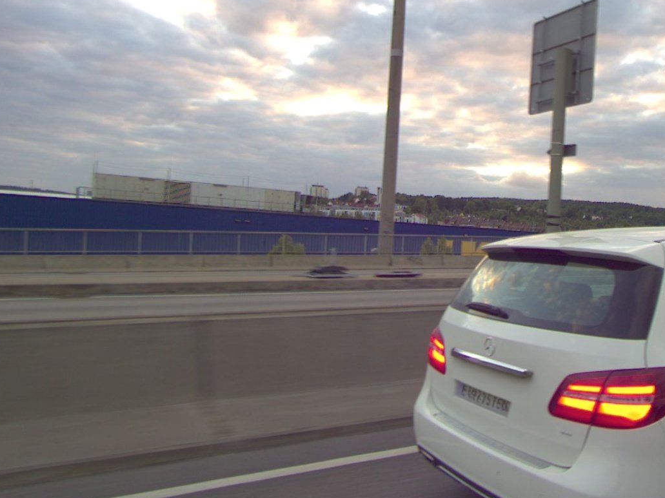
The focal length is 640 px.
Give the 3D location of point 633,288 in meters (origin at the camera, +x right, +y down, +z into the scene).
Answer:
(1.19, 0.15, 2.37)

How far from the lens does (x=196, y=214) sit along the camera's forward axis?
5636 centimetres

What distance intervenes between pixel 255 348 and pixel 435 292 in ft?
11.2

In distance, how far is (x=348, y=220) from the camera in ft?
203

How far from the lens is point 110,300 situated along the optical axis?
41.2 feet

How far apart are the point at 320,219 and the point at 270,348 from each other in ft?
182

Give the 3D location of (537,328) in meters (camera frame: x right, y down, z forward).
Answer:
(0.71, 0.27, 2.14)

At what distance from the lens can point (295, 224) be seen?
59.8 metres

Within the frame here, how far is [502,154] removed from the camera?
216cm

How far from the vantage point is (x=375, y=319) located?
2.07 m

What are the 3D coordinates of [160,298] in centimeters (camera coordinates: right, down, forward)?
(-327, 93, 1311)

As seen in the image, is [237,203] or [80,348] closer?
[80,348]

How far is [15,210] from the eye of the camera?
169ft

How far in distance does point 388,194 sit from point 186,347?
2748cm

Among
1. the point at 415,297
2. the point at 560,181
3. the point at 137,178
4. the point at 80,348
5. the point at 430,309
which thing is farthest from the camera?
the point at 137,178

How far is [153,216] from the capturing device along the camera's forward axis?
181 ft

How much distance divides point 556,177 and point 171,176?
52.9 metres

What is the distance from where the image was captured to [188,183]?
68271mm

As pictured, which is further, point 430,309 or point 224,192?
point 224,192

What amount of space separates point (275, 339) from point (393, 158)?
90.1 feet

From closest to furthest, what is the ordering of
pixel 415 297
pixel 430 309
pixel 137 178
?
1. pixel 430 309
2. pixel 415 297
3. pixel 137 178

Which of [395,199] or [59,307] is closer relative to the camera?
[59,307]

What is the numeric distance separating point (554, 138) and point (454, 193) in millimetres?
17714
